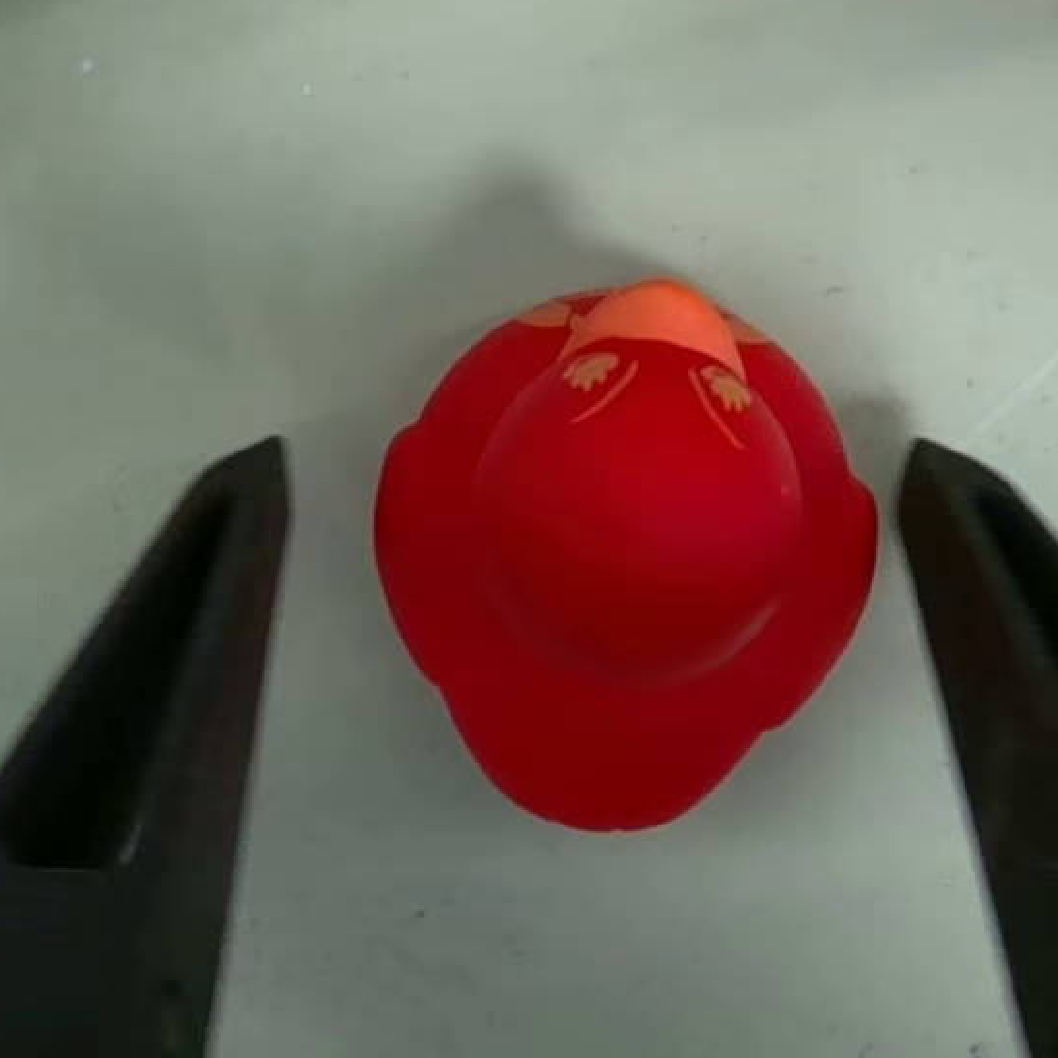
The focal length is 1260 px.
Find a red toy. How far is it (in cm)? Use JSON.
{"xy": [621, 495], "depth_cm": 9.3}
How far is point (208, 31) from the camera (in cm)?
12.5
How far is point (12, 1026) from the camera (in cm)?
6.9
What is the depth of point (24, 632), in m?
0.147
